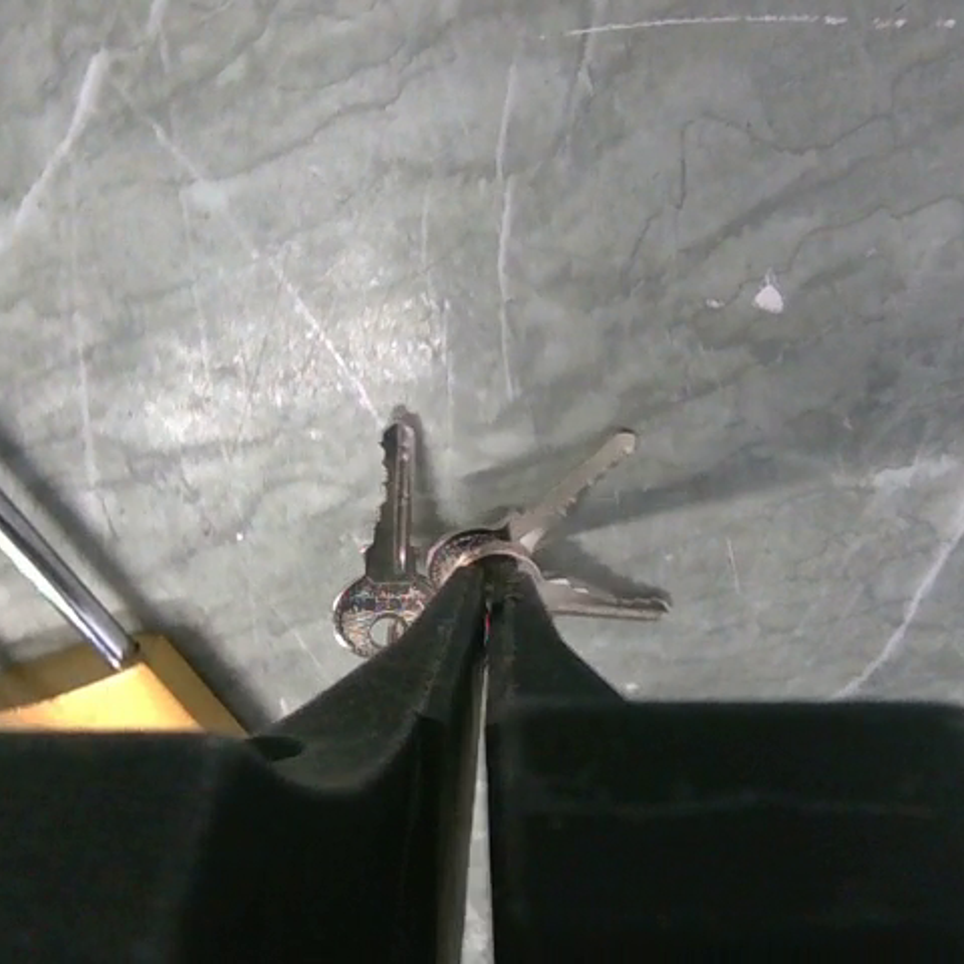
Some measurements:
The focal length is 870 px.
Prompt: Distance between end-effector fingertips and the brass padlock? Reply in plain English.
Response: My estimate: 3.2 inches.

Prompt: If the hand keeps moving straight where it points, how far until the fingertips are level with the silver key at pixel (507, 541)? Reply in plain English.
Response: About 0.5 inches.

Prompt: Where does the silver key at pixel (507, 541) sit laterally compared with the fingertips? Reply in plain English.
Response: I'd say 0.1 inches to the right.

